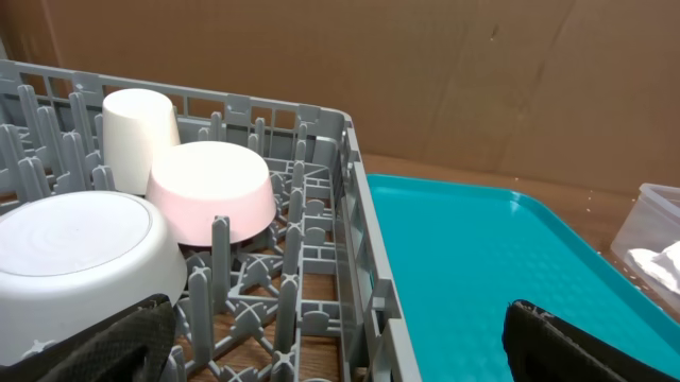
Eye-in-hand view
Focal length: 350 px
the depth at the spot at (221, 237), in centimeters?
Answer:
25.5 centimeters.
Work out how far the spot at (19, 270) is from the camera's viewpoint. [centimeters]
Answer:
18.1 centimeters.
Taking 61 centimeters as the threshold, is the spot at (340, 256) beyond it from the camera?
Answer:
No.
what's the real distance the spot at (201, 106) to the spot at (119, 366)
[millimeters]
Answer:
450 millimeters.
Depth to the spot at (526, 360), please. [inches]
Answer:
3.4 inches.
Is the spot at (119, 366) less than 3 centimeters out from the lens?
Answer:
No.
